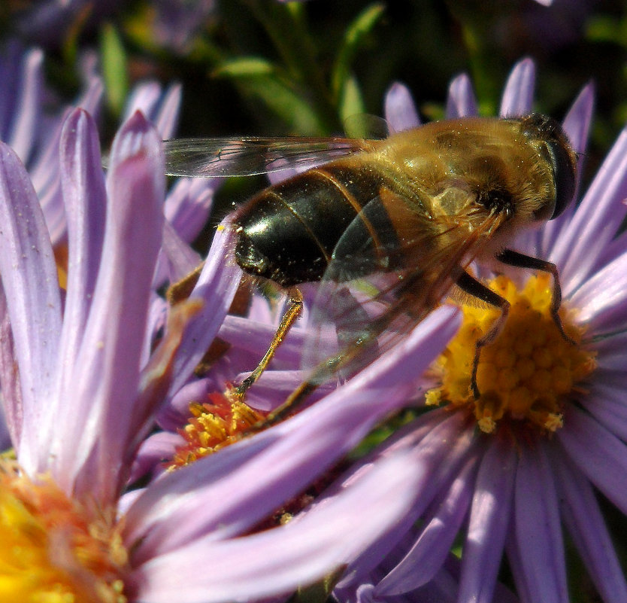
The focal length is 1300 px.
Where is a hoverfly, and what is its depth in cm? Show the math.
Position in the image: (390, 222)
Opposite edges: (237, 246), (573, 192)
Size in pixels = √((573 - 237)² + (246 - 192)²) = 340 px
Physical size ≈ 1.4 cm
Depth = focal length × physical size / size in pixels = 1300 × 1.4 / 340 = 5.4 cm
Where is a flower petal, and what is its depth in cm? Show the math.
Position in the image: (114, 321)
Opposite edges: (78, 495), (141, 116)
Size in pixels = √((141 - 78)² + (495 - 116)²) = 384 px
Physical size ≈ 1.4 cm
Depth = focal length × physical size / size in pixels = 1300 × 1.4 / 384 = 4.7 cm
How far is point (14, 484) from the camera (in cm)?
4.9
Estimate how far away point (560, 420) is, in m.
0.058
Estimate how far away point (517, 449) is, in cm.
5.8
